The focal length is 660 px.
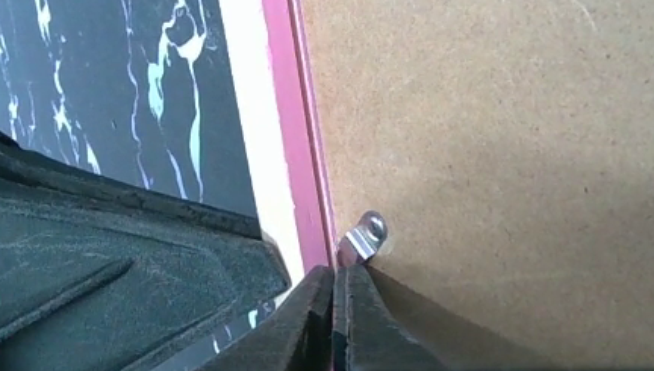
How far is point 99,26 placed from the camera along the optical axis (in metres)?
0.256

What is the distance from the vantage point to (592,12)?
9.5 cm

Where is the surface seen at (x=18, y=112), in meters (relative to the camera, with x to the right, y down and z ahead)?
(-0.172, -0.040, 0.379)

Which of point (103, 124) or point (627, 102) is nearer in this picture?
point (627, 102)

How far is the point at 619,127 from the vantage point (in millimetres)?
96

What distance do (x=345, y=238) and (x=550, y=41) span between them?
0.069 meters

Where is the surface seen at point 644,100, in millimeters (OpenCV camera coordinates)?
(46, -12, 93)

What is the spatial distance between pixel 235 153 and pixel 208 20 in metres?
0.039

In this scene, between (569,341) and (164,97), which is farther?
(164,97)

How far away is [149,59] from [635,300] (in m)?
0.180

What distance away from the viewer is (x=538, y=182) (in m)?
0.110

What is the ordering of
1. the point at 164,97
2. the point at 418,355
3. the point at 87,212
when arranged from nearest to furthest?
the point at 418,355 < the point at 87,212 < the point at 164,97

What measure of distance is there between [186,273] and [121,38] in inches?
4.93

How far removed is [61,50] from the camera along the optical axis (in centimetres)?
29.8

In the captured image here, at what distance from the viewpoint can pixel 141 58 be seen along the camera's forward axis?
0.235 m

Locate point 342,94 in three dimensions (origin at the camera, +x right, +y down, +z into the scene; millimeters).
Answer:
(4, -19, 141)

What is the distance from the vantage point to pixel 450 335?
5.29 inches

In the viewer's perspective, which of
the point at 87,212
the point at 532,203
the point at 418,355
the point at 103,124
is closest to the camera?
the point at 418,355

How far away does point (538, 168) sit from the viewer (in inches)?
4.29

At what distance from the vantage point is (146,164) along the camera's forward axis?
25.7 cm

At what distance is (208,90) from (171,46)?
0.074ft

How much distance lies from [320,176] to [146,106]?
113 mm

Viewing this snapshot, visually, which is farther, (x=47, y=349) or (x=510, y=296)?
(x=47, y=349)
